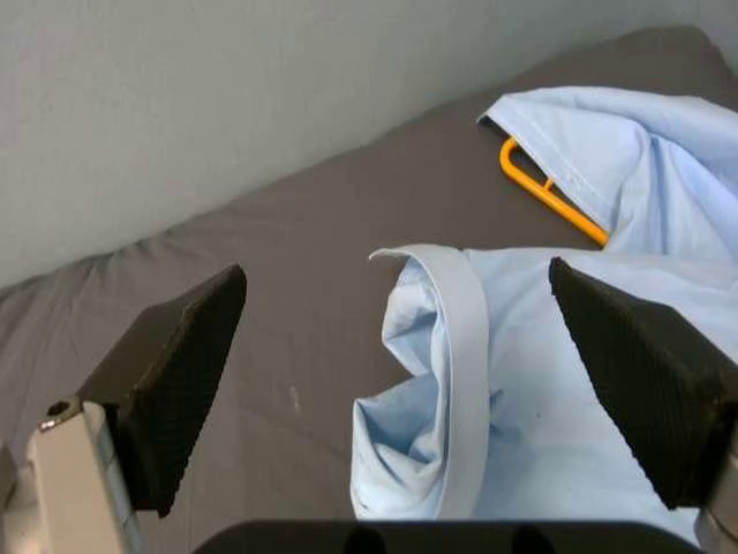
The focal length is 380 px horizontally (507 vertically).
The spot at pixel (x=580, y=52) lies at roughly 21.4 inches from the camera.
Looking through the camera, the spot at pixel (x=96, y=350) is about 21.5 inches away.
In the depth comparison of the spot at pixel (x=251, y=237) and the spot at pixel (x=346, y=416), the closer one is the spot at pixel (x=346, y=416).
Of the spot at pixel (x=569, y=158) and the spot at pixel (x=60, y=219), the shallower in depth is the spot at pixel (x=569, y=158).
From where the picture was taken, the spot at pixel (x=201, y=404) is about 3.7 inches away.
